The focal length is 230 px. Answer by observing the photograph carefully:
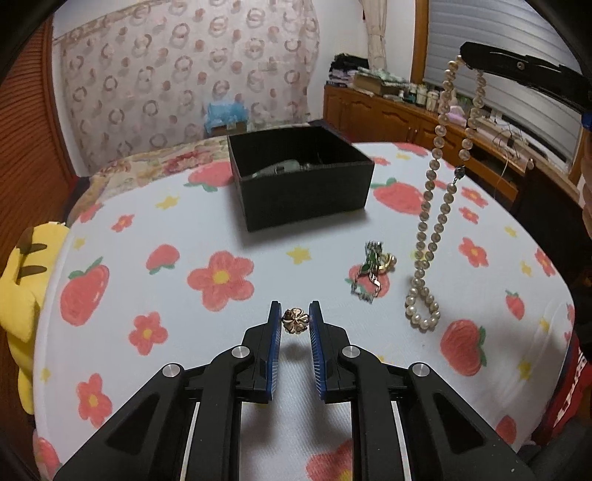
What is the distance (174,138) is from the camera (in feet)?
5.31

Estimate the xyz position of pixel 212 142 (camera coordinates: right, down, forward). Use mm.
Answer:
(-469, -620, 1122)

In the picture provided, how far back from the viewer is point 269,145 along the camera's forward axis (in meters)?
0.27

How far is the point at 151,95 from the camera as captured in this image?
1.25 metres

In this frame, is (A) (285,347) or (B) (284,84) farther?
(B) (284,84)

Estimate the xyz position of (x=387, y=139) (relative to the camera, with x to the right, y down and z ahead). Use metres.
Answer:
(0.674, -0.823, 1.427)

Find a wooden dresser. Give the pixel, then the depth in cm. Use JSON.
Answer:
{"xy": [406, 118], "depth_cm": 119.7}

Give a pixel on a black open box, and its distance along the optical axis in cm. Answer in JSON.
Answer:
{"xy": [299, 173], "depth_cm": 18.0}

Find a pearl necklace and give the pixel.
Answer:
[421,227]

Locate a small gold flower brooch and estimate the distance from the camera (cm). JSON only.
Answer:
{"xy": [295, 320], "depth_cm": 12.9}

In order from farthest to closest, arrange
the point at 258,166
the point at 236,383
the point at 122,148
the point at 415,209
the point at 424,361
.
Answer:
the point at 122,148 > the point at 258,166 > the point at 415,209 > the point at 424,361 > the point at 236,383

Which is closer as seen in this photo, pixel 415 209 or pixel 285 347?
pixel 285 347

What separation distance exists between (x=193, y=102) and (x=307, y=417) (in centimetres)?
212.7

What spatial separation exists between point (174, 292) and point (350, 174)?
7.22 inches

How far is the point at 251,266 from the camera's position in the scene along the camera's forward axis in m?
0.18

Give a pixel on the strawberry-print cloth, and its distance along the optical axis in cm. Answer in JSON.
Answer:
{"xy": [185, 192], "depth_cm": 26.0}

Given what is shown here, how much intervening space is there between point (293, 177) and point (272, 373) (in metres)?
0.15

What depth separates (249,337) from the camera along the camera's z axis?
0.09 m

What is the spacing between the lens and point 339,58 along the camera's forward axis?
1512 mm

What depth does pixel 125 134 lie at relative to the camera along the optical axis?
134.4cm

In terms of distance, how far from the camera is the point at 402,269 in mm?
182

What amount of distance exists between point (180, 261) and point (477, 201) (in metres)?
0.42

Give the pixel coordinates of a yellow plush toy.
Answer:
(22, 281)
